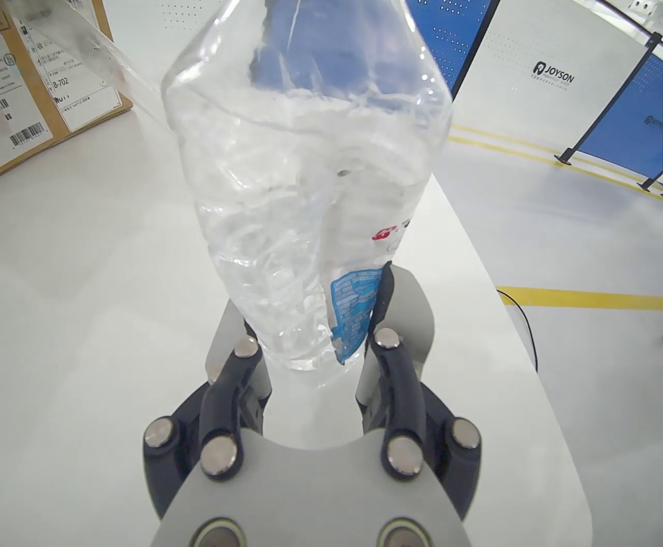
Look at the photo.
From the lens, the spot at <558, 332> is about 105cm away.
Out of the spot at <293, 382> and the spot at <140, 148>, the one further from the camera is the spot at <140, 148>.
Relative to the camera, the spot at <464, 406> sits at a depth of 15cm.
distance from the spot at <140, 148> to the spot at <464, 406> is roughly 37cm
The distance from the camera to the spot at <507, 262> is 123cm.
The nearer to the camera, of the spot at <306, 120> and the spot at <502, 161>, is the spot at <306, 120>.
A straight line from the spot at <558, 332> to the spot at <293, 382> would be 141cm long.
